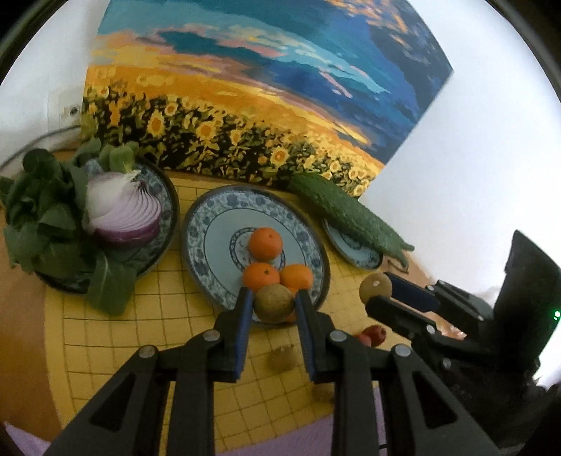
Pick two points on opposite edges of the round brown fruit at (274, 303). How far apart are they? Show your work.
Actual size ≈ 2.3 cm
Edges: (274, 283), (274, 323)
Size in the image = 323 - 283 = 40 px
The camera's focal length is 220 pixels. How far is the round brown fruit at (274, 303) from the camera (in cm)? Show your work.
Distance = focal length * actual size / size in the image = 220 * 2.3 / 40 = 12.6 cm
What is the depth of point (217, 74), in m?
0.175
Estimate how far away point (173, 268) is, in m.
0.184
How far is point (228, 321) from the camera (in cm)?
8.9
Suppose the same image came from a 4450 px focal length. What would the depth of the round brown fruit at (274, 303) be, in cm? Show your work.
Distance = focal length * actual size / size in the image = 4450 * 2.3 / 40 = 255.9 cm
